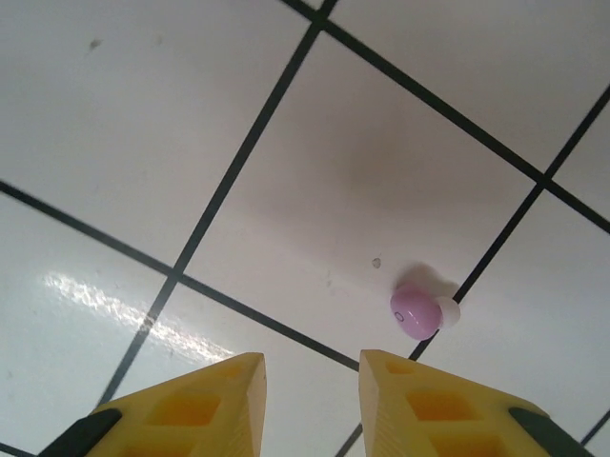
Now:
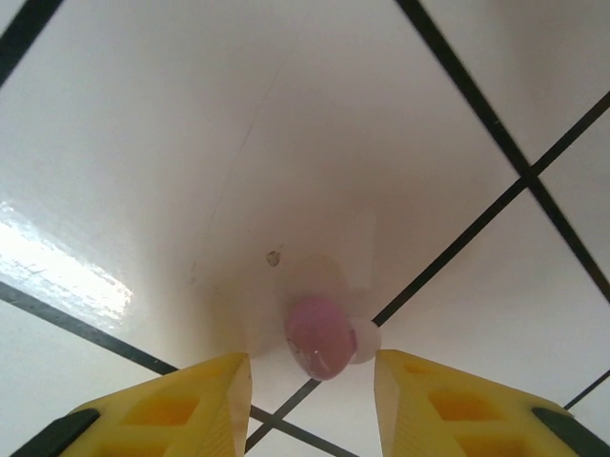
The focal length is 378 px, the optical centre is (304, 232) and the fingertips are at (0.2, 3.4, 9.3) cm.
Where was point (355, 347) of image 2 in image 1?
[441, 316]
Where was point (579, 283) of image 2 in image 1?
out of view
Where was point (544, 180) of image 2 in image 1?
[557, 181]
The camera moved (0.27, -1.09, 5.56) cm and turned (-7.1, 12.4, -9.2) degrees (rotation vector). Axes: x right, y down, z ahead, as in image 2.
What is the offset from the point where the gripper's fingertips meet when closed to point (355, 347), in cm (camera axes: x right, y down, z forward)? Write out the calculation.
Same point in image 1: (441, 316)
Lens distortion: small
Without the rotation = (441, 316) rotated by (7.1, -12.4, 9.2) degrees = (342, 278)
Shift in y = 278 - 347 = -69 px
Pixels from centre = 278 - 232 = 46 px
Depth = (focal length * move down - pixels from centre * move ahead) / shift = (378 * (-1.09) - 46 * 5.56) / (-69) = (-412.02 - 255.76) / (-69) = -667.78 / (-69) = 9.7 cm
Right of the camera = (x - centre x) * depth / focal length = (355 - 304) * 9.7 / 378 = 1.3 cm
Down from the camera = (y - centre y) * depth / focal length = (347 - 232) * 9.7 / 378 = 3.0 cm
From the fingertips = (right, down, depth) - fingertips = (1.3, 3.0, 9.7) - (0.2, 3.4, 9.3) = (1.1, -0.4, 0.4) cm
Between the fingers? maybe
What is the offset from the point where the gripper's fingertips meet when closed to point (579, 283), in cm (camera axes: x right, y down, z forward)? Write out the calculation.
Same point in image 1: out of view, so can't triangulate
Depth by eye ≈ 11.8 cm
Right of the camera = (x - centre x) * depth / focal length = (579 - 304) * 11.8 / 378 = 8.6 cm
Down from the camera = (y - centre y) * depth / focal length = (283 - 232) * 11.8 / 378 = 1.6 cm
From the fingertips = (right, down, depth) - fingertips = (8.6, 1.6, 11.8) - (0.2, 3.4, 9.3) = (8.4, -1.8, 2.5) cm
Between the fingers? no
